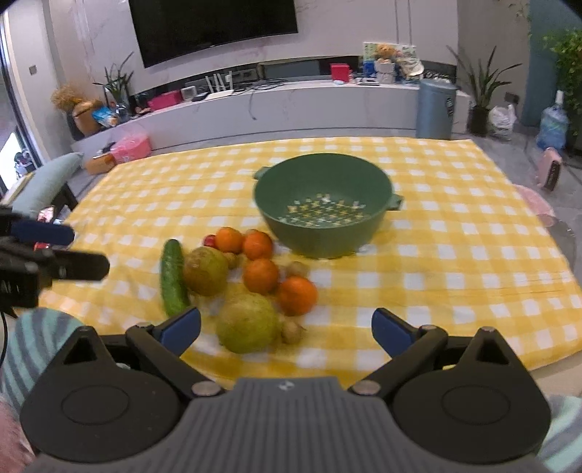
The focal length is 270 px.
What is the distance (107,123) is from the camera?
183.7 cm

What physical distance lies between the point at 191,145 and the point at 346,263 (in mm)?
1895

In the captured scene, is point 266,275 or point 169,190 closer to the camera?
point 266,275

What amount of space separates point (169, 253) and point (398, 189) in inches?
16.49

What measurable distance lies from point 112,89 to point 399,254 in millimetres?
2531

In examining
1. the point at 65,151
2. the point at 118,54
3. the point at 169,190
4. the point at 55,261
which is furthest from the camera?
the point at 65,151

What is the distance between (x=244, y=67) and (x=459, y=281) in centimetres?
203.7

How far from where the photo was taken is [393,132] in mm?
1634

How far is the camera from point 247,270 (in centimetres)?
34.4

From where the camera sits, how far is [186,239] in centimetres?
44.9

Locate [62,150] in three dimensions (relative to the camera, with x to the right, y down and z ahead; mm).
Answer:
(-2330, -979, 1974)

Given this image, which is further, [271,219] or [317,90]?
[317,90]

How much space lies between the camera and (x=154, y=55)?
1546mm

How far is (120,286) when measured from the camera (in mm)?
389

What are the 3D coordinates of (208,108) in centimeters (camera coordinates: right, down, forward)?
(-56.0, -97.8, 171.9)

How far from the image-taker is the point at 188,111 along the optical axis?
1.741 meters

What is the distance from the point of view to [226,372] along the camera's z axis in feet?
0.922

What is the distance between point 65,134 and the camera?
1948 mm

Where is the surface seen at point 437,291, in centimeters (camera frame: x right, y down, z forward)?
(19.6, 6.0, 31.6)

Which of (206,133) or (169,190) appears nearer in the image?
(169,190)

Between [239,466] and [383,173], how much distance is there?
40.2 centimetres

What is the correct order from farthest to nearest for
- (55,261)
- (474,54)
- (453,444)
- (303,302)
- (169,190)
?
(474,54) > (169,190) > (303,302) > (55,261) > (453,444)

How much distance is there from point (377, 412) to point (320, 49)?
208.6 centimetres
